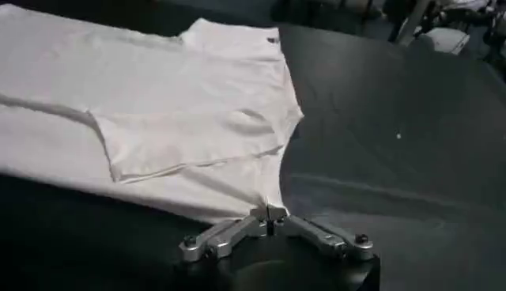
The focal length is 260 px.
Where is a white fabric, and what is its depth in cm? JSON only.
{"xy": [153, 89], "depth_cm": 35.9}
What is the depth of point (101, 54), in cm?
41.2
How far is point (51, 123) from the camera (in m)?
0.28
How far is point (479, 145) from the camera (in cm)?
35.2
